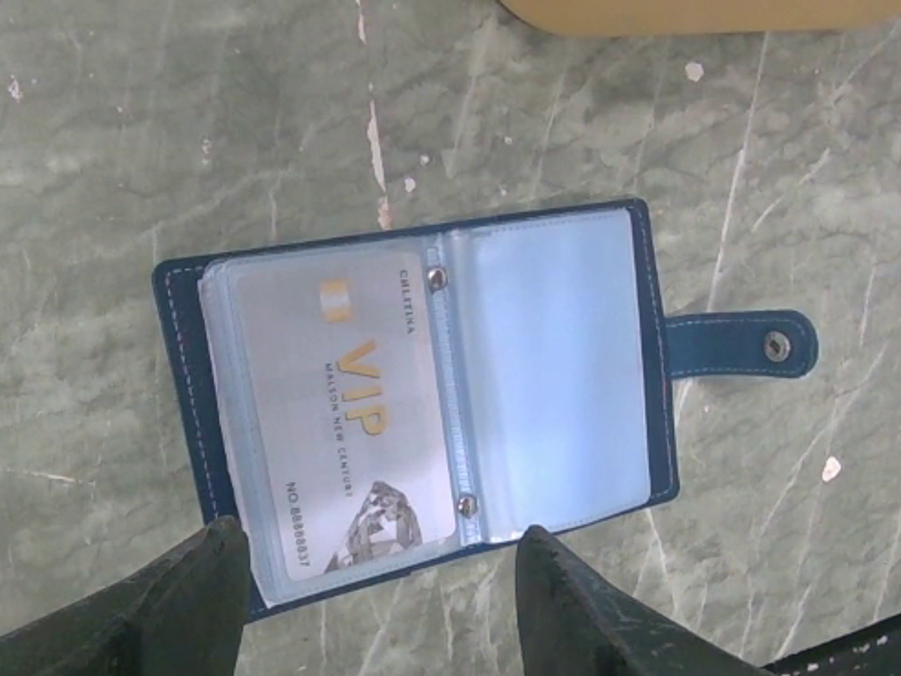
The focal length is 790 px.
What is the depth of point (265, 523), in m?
0.218
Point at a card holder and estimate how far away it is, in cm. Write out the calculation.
Pixel: (423, 369)
Opposite edges: (189, 443), (793, 313)
Size in pixels = √((793 - 189)² + (443 - 313)²) = 618 px
True size ≈ 18.5 cm
Distance = focal length × true size / size in pixels = 790 × 18.5 / 618 = 23.6 cm
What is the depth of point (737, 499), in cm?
29.6
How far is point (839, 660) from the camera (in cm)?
32.6
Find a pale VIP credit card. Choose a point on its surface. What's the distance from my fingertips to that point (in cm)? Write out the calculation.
Where the fingertips would meet: at (380, 536), depth ≈ 14.9 cm
Pale VIP credit card: at (331, 309), depth ≈ 21.6 cm
Forward = object depth - fingertip depth = 21.6 - 14.9 = 6.7 cm
Right of the fingertips ≈ -1.6 cm
Down from the fingertips ≈ -5.4 cm
Straight-line distance = √(forward² + right² + down²) = √(6.7² + (-1.6)² + (-5.4)²) = 8.8 cm
